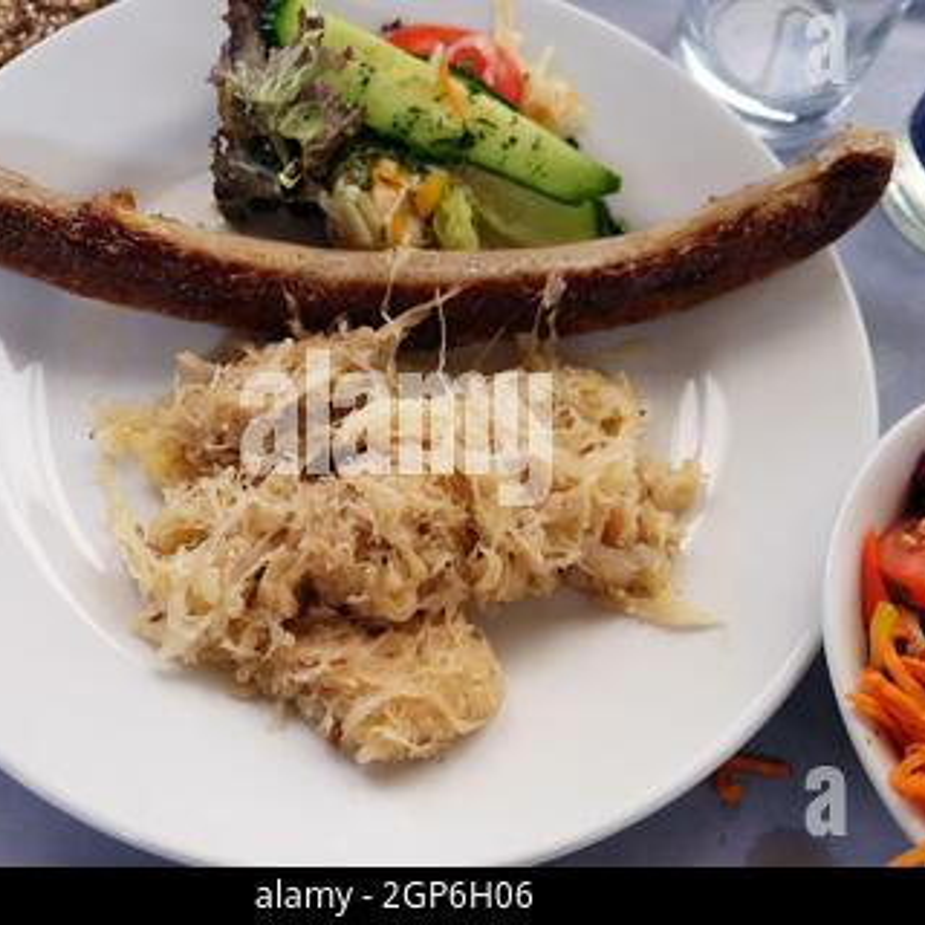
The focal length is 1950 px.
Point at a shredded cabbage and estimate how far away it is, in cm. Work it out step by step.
Position in the image: (380, 544)
Edge pixels: (119, 544), (680, 533)
Apparent size = √((680 − 119)² + (544 − 533)²) = 561 px
Physical size ≈ 13.9 cm
Depth = focal length × physical size ÷ apparent size = 1950 × 13.9 ÷ 561 = 48.3 cm
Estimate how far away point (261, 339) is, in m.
0.522
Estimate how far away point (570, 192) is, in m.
0.527
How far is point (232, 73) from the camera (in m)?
0.517
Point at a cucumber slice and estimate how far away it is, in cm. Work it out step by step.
Position in the image: (527, 212)
Edge pixels: (455, 174), (605, 232)
Apparent size = √((605 − 455)² + (232 − 174)²) = 161 px
Physical size ≈ 4.4 cm
Depth = focal length × physical size ÷ apparent size = 1950 × 4.4 ÷ 161 = 53.3 cm
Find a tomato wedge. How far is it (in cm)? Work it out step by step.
Position in the image: (466, 56)
Edge pixels: (388, 30), (524, 82)
Apparent size = √((524 − 388)² + (82 − 30)²) = 146 px
Physical size ≈ 4.0 cm
Depth = focal length × physical size ÷ apparent size = 1950 × 4.0 ÷ 146 = 53.4 cm
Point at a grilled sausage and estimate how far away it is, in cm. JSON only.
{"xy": [385, 284], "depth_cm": 50.1}
